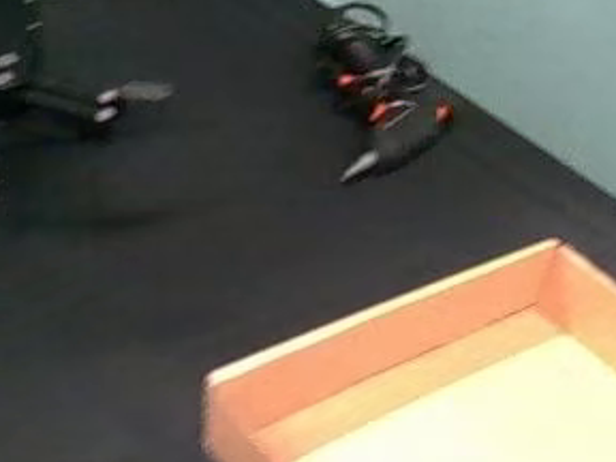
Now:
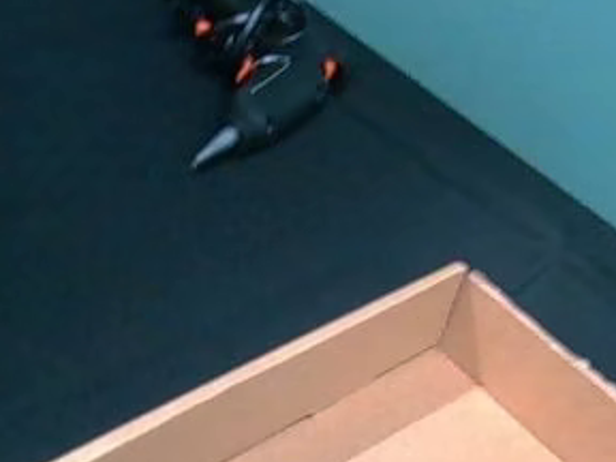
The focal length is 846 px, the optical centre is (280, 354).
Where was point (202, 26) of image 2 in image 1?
[344, 79]
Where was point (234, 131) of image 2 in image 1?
[374, 155]
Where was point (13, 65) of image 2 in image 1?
[201, 107]
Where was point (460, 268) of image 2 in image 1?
[553, 243]
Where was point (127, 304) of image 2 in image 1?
[304, 270]
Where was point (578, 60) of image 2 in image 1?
out of view
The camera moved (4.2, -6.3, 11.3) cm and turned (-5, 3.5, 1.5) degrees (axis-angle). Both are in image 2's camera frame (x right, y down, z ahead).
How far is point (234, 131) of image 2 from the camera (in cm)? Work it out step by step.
Match in image 1: (374, 155)
Lens distortion: small
With the camera's turn undone = (374, 155) rotated by (5, -3.5, -1.5) degrees = (317, 75)
Parallax in x = 317 - 234 = 83 px
Pixels from centre = 317 - 280 = 37 px
Depth = (focal length * move right - pixels from centre * move ahead) / parallax = (846 * 4.2 - 37 * 11.3) / 83 = (3553.2 - 418.1) / 83 = 3135.1 / 83 = 37.8 cm
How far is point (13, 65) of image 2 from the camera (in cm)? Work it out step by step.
Match in image 1: (201, 107)
Lens distortion: small
With the camera's turn undone = (201, 107) rotated by (5, -3.5, -1.5) degrees = (138, 25)
Parallax in x = 138 - 13 = 125 px
Pixels from centre = 138 - 280 = -142 px
Depth = (focal length * move right - pixels from centre * move ahead) / parallax = (846 * 4.2 - (-142) * 11.3) / 125 = (3553.2 - (-1604.6)) / 125 = 5157.8 / 125 = 41.3 cm
